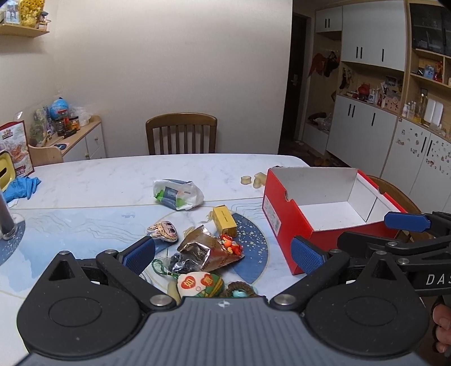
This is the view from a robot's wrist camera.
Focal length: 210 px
Prompt: In terms of width, is the plastic bag at (177, 194) smaller than 3 centimetres?
Response: No

Prompt: hey, in this photo is the plastic bag at (177, 194) on the left or right side of the red shoe box at (315, 203)?
Response: Left

